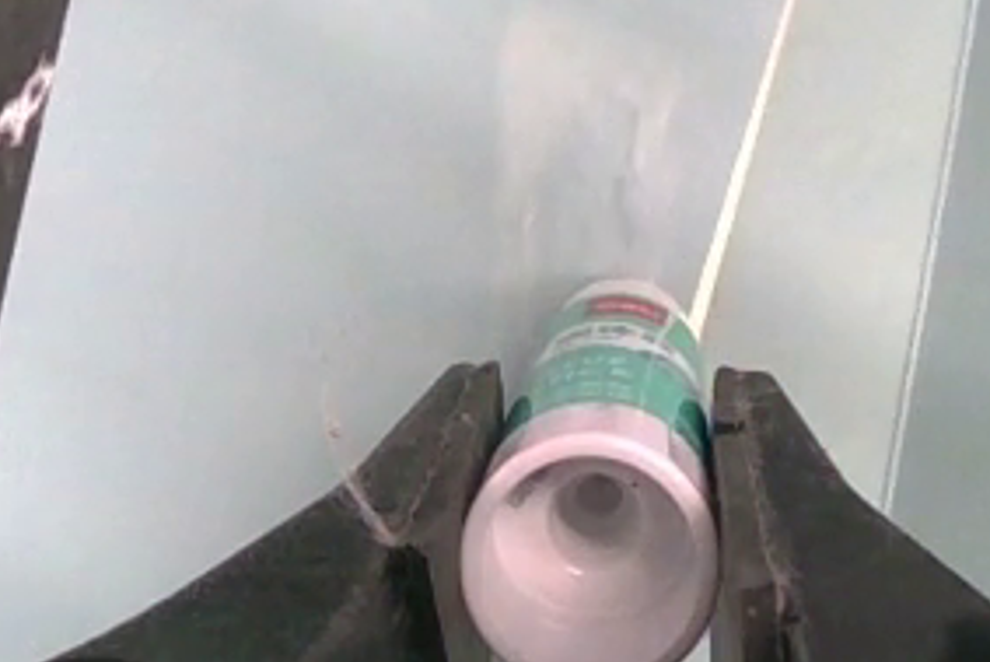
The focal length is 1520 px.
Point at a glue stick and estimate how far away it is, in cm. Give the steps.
Pixel: (592, 565)
Endpoints: (481, 488), (708, 488)
Size in the image = 708 − 481 = 227 px
Real size ≈ 1.8 cm
Depth = focal length × real size / size in the image = 1520 × 1.8 / 227 = 12.1 cm
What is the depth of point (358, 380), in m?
0.184
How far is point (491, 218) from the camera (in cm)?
18.6
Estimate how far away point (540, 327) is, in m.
0.185
